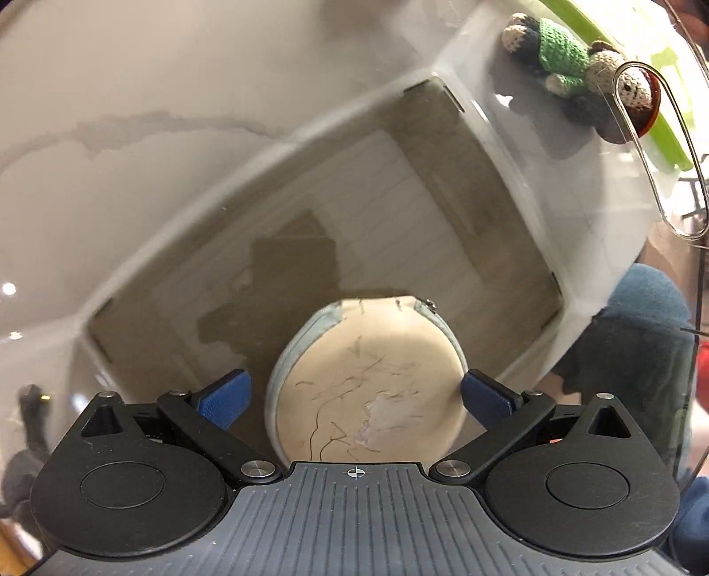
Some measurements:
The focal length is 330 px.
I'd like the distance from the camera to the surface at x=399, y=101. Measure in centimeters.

approx. 15.0 cm

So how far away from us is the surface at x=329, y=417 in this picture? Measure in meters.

approx. 0.121 m

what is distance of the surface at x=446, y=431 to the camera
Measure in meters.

approx. 0.132 m

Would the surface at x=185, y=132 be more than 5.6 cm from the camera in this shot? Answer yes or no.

yes

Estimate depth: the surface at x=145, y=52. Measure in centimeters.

approx. 11.9 cm

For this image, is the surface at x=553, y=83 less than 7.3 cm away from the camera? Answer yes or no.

no

